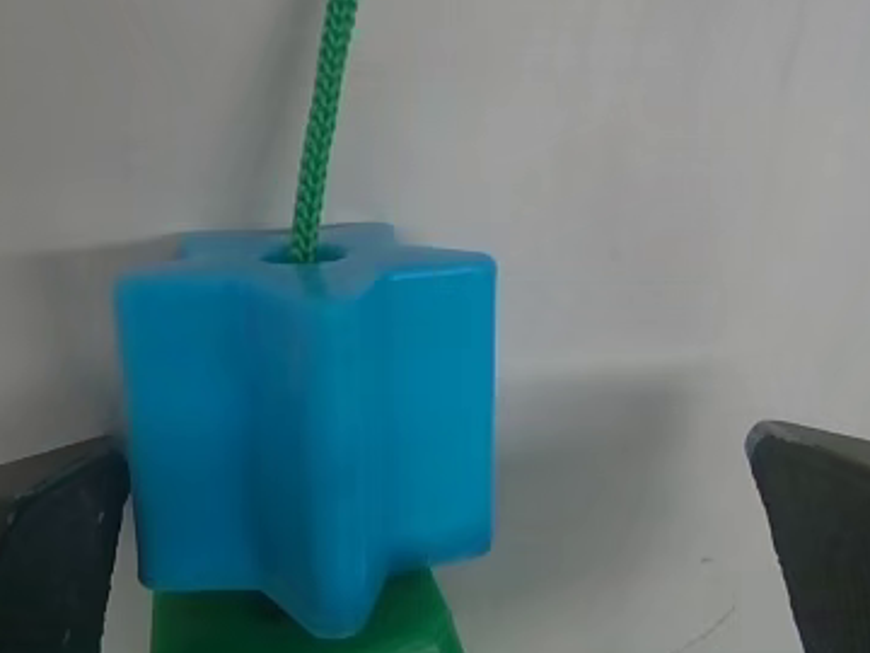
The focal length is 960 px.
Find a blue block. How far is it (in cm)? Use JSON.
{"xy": [310, 400], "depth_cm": 7.6}
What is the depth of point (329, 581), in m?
0.080
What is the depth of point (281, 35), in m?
0.095
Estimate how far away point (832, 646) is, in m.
0.086
